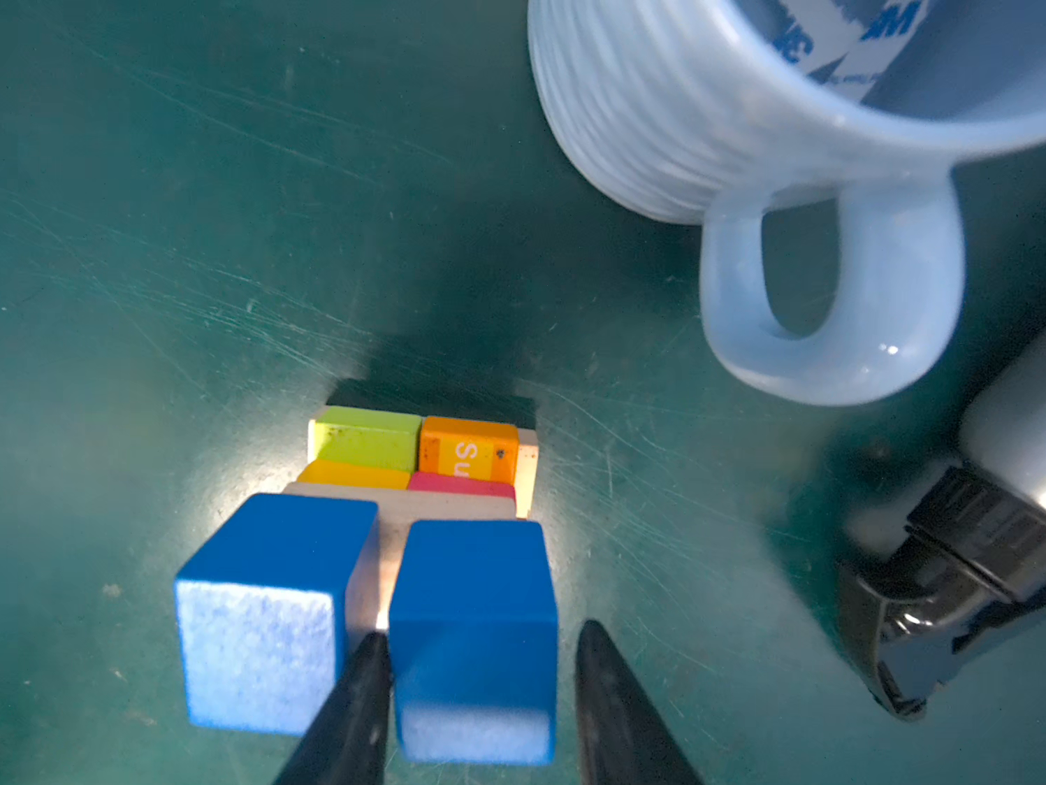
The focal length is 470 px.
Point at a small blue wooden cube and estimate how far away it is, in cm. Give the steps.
Position in the image: (472, 604)
Edges: (389, 642), (557, 642)
Apparent span = 557 - 389 = 168 px
Real span ≈ 2.8 cm
Depth = focal length · real span / apparent span = 470 · 2.8 / 168 = 7.8 cm
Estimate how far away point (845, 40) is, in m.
0.113
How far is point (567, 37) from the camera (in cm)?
9.7
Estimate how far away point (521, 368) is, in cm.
15.8
